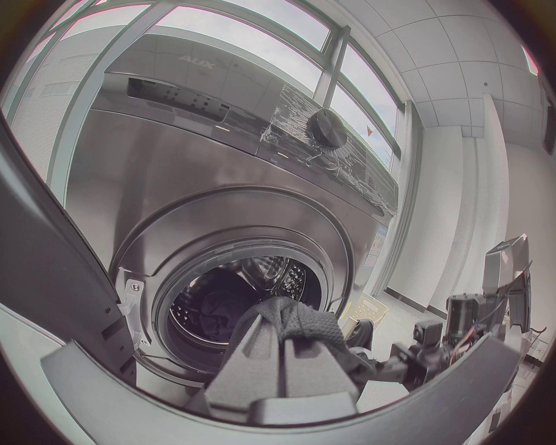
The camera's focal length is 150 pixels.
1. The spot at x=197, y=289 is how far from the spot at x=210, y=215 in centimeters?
Around 42.1 cm
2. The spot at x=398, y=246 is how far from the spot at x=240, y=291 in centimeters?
Around 209.7 cm
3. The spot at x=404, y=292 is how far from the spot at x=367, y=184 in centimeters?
Around 241.0 cm
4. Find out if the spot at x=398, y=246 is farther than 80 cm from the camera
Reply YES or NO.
YES
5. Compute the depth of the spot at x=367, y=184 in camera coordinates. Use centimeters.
Around 24.3 cm
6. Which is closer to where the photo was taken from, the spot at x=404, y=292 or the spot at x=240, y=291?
The spot at x=240, y=291
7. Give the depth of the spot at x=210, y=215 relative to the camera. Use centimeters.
Around 16.2 cm
